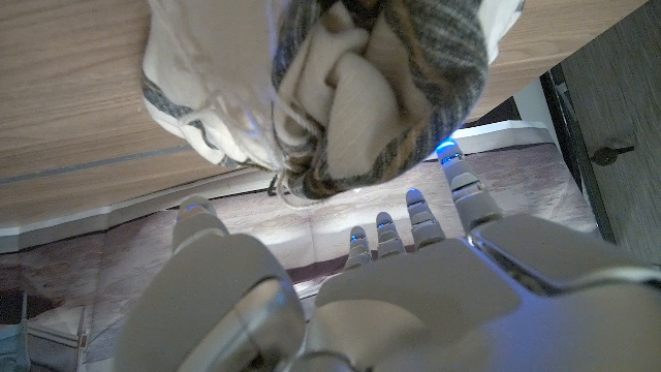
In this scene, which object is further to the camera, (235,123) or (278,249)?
(278,249)

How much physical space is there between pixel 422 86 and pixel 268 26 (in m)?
0.071

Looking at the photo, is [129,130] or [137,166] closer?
[129,130]

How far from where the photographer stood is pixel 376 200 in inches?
20.15

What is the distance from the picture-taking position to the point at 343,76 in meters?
0.094

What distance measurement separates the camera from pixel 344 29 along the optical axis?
99mm

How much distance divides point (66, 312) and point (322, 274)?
0.530 meters

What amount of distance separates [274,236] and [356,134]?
426mm

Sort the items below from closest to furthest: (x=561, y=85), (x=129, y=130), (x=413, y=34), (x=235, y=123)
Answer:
(x=413, y=34) < (x=235, y=123) < (x=129, y=130) < (x=561, y=85)

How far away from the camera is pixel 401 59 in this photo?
10.5 cm

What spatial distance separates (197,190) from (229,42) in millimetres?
444

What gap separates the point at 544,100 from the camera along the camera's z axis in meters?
1.562

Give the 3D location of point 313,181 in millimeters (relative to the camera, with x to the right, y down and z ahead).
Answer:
(-9, -7, 114)

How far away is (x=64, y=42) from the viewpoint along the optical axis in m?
0.158

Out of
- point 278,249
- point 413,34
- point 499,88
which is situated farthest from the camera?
point 278,249

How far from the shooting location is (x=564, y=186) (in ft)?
1.754

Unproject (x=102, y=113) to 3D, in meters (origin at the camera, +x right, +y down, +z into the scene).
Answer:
(-0.231, -0.078, 0.231)

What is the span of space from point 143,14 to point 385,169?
0.612 ft

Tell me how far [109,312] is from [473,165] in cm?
81.5

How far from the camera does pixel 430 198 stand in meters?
0.516

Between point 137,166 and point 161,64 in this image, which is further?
point 137,166

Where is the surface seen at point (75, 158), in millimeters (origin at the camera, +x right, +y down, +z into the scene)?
(-341, -48, 306)

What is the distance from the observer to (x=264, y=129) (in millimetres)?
111
